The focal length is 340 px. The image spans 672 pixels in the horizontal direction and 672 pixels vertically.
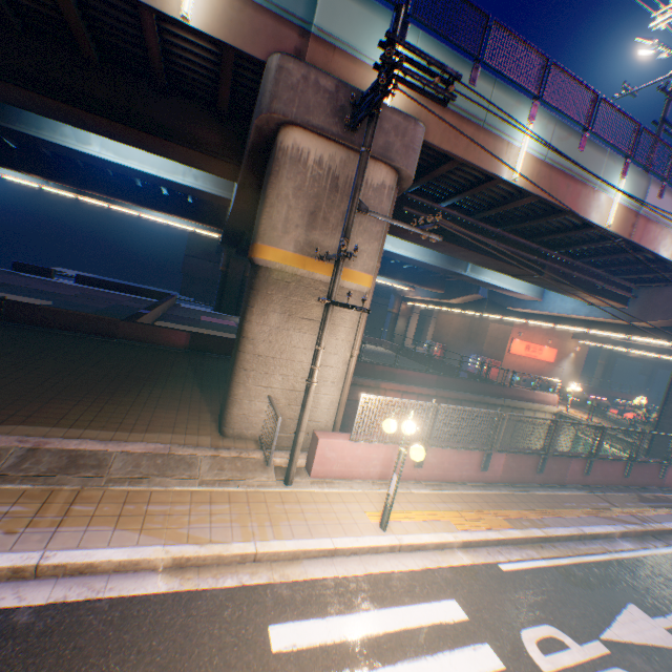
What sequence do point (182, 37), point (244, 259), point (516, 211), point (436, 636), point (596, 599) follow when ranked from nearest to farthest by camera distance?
point (436, 636)
point (596, 599)
point (182, 37)
point (516, 211)
point (244, 259)

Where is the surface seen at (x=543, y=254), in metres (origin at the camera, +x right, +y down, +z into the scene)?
(10.30, -4.04, 16.69)

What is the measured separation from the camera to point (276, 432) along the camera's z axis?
745 cm

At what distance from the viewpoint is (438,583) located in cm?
591

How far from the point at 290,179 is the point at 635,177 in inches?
546

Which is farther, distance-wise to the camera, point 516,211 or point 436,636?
point 516,211

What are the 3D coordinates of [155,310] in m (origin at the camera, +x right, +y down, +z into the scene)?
(-11.72, -1.67, 21.88)

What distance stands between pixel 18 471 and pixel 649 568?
13420mm

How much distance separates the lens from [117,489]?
6.02 metres

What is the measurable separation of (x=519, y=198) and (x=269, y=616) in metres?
14.1

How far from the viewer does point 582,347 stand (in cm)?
3847

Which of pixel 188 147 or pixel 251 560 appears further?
pixel 188 147

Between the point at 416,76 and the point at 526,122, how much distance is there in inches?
251

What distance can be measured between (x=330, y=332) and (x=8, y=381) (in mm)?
8511

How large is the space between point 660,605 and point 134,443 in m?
11.3

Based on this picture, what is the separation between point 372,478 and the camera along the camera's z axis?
8.51 metres

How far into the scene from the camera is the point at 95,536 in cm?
495

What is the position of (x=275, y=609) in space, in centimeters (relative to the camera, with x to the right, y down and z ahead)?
(-85, 384, 471)

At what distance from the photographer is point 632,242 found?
13.6m

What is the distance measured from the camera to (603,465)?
11.9 metres

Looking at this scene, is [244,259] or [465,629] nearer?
[465,629]

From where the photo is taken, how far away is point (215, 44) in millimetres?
7809

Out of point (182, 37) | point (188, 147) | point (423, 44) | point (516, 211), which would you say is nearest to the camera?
point (182, 37)
